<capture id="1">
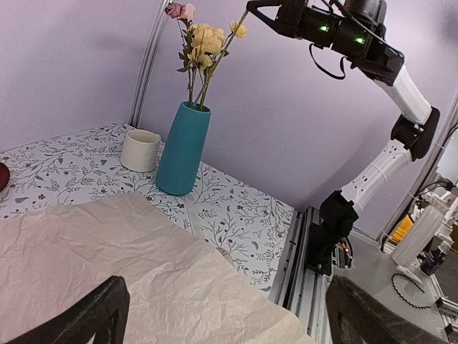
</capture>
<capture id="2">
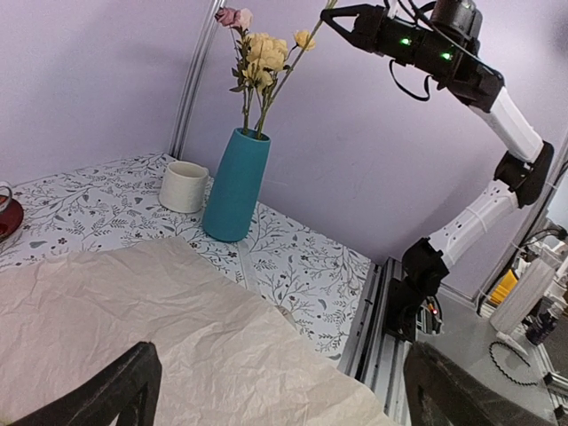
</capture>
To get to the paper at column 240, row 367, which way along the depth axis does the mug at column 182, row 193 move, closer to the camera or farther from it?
Closer.
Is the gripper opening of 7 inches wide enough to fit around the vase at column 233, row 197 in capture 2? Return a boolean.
True
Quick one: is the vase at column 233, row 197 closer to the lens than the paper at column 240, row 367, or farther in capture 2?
Farther.
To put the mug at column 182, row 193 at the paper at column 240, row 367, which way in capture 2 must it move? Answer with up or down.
Down.
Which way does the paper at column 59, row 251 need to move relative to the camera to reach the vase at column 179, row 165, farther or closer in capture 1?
Farther.
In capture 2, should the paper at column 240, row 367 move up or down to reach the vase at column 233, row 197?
Up.
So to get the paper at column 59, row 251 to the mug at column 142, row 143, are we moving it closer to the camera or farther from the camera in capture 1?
Farther.
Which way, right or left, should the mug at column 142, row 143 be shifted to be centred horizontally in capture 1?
Right.
